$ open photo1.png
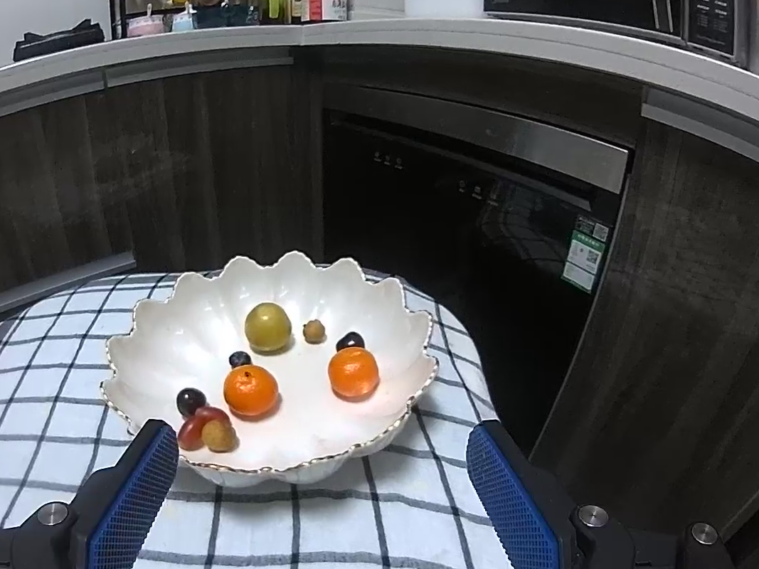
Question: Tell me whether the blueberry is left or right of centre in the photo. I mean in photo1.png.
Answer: left

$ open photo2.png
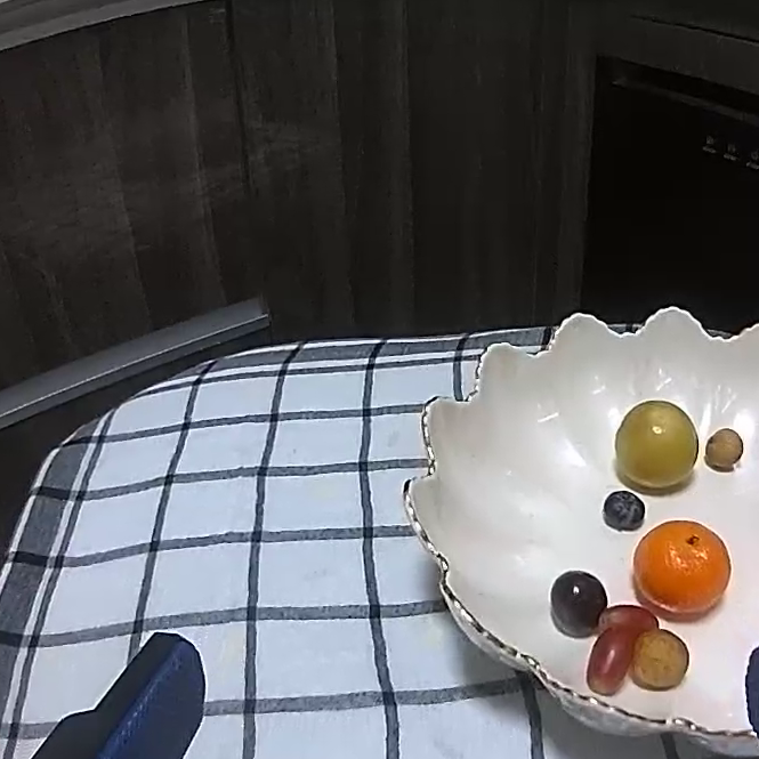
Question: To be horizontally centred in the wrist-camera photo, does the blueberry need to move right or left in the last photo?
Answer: left

